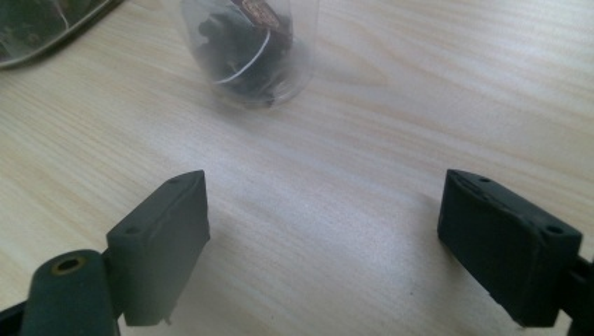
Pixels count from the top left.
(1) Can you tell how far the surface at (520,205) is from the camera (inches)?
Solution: 2.6
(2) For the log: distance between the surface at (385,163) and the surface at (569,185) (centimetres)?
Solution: 6.4
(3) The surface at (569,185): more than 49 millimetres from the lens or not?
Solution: Yes.
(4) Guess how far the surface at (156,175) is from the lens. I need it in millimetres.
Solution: 119
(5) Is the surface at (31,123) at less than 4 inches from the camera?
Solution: No.
